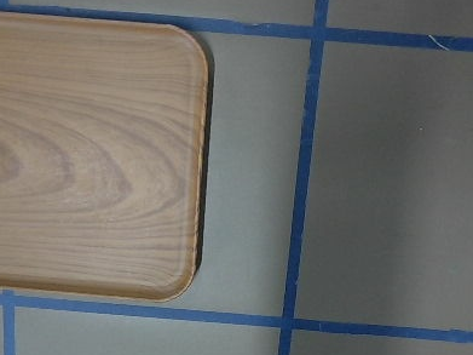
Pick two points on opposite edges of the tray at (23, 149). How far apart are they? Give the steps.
Actual size ~ 22.7 cm
Opposite edges: (9, 287), (31, 15)
Size in pixels = sqrt((31 - 9)**2 + (287 - 15)**2) = 273 px
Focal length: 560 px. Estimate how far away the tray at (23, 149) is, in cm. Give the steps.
Distance = focal length * actual size / size in pixels = 560 * 22.7 / 273 = 46.6 cm
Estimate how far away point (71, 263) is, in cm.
47.8
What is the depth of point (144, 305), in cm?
48.6
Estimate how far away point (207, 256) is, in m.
0.474
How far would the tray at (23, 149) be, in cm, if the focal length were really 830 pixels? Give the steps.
Distance = focal length * actual size / size in pixels = 830 * 22.7 / 273 = 69.0 cm
